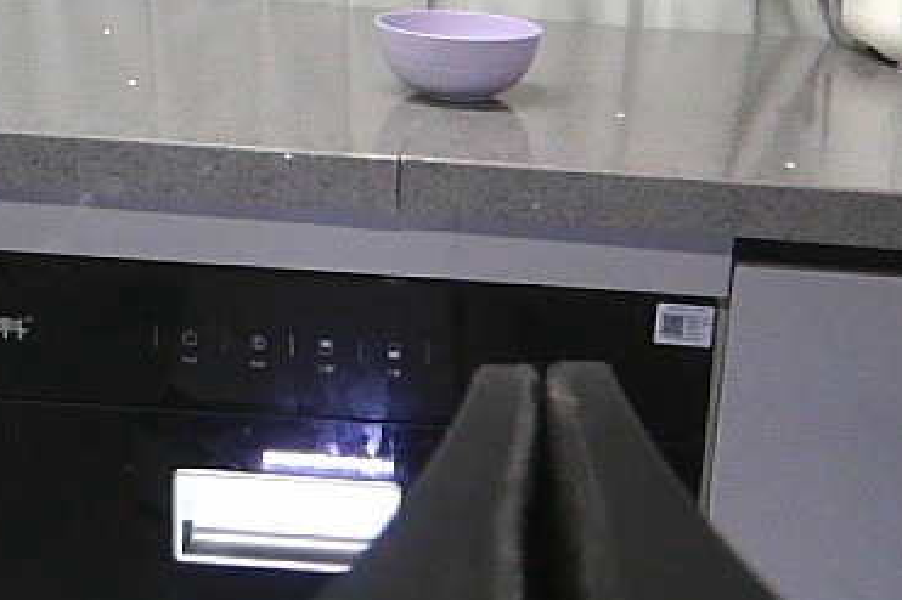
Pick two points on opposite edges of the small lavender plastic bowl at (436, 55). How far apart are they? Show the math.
Actual span ≈ 11.5 cm
Opposite edges: (385, 55), (533, 55)
Span in the image = 533 - 385 = 148 px
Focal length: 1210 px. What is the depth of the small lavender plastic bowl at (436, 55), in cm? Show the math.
Distance from the camera = focal length * actual span / span in the image = 1210 * 11.5 / 148 = 94.0 cm
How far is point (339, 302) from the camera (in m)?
0.842
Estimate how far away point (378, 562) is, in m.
0.082
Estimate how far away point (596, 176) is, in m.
0.797
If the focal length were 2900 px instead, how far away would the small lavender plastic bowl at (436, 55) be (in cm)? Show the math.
Distance from the camera = focal length * actual span / span in the image = 2900 * 11.5 / 148 = 225.3 cm
